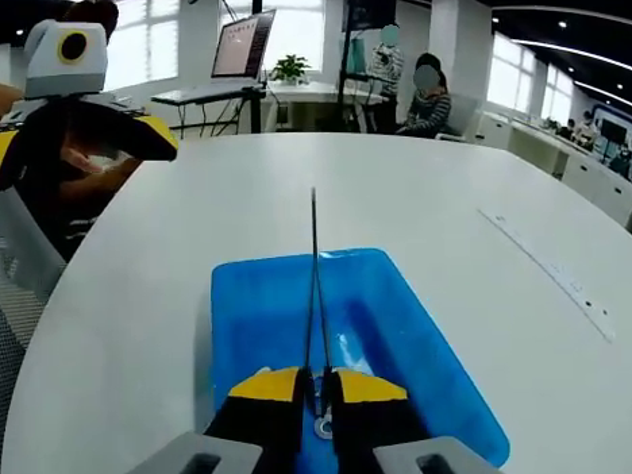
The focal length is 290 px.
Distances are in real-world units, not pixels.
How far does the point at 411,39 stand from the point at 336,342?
5.013m

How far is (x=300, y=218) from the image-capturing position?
13.55 inches

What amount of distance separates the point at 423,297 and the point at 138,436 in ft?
0.813

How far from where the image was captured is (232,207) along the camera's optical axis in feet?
1.169

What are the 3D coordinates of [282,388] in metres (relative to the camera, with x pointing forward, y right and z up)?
(0.089, -0.012, -0.053)

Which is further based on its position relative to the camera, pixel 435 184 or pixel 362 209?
pixel 435 184

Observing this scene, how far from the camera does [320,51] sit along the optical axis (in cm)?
366.8

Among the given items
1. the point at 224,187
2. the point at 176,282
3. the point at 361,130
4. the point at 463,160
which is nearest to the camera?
the point at 176,282

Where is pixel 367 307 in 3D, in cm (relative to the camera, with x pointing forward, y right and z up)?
(21.3, 4.0, -5.4)

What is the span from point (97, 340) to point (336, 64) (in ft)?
14.959

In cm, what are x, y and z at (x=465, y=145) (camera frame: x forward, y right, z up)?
(84.0, 50.5, 31.5)

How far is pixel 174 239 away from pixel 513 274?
38.7 centimetres

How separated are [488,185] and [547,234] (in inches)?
7.38

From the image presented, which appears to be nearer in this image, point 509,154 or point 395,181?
point 395,181

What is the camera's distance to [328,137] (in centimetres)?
70.1

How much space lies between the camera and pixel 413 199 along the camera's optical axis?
415 millimetres

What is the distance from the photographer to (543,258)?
0.982ft

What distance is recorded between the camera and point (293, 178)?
1.468 ft

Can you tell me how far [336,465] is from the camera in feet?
0.390

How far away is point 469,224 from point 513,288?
0.426 ft

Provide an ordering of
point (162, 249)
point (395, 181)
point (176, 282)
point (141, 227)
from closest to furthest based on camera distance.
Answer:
point (176, 282) → point (162, 249) → point (141, 227) → point (395, 181)

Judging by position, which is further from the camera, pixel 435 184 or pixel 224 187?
pixel 435 184

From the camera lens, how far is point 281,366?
0.571 feet
